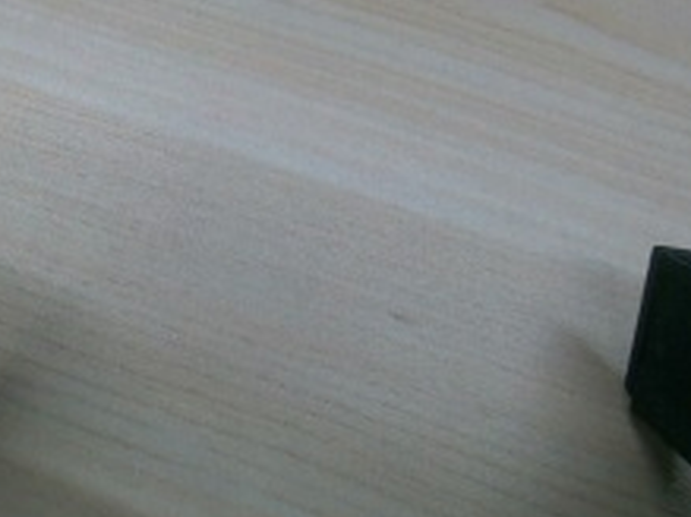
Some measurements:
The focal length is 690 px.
Q: Please estimate how far the surface at 616,376 lies from the surface at 194,206.
A. 24.2 cm B. 12.8 cm C. 6.8 cm
A: C. 6.8 cm
Q: Would you say the surface at 560,304 sits under 20 cm away from the camera?
A. No B. Yes
A: B. Yes
Q: How far does the surface at 194,206 lie from the point of view of this shot?
A. 21.1 cm B. 5.6 cm C. 41.0 cm D. 10.9 cm
A: D. 10.9 cm
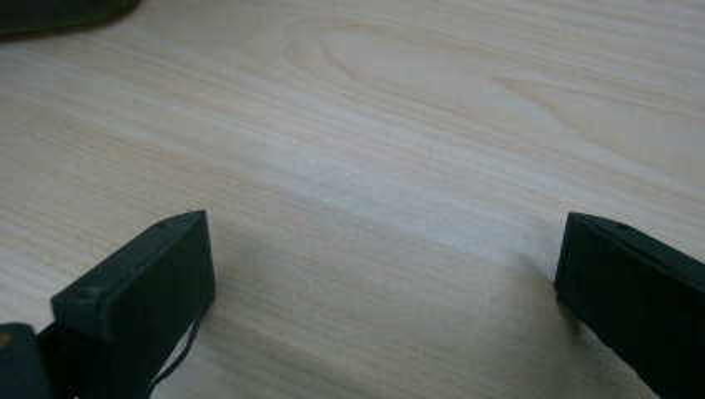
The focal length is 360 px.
Q: Please estimate how far the surface at 441,348 lies from the surface at 484,344.
A: 1.1 cm
Q: Would you say the surface at 394,108 sits under 20 cm away from the camera?
A. Yes B. No
A: A. Yes
Q: How far does the surface at 637,320 lie from the point of view of this shot?
A. 3.1 cm B. 6.6 cm C. 1.5 cm D. 0.7 cm
A: B. 6.6 cm
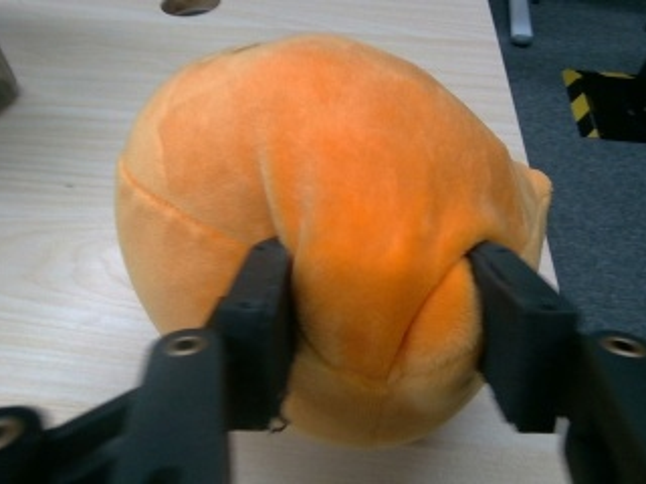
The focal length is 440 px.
Q: Please estimate how far the surface at 114,29 lies from the surface at 317,432.
A. 36.7 cm B. 77.2 cm C. 53.2 cm D. 25.3 cm
A: A. 36.7 cm
Q: Would you say the surface at 317,432 sits under 4 cm away from the camera?
A. Yes B. No
A: B. No
Q: How far does the surface at 283,204 lie from the point of view of this shot?
A. 5.0 cm B. 8.3 cm
A: B. 8.3 cm
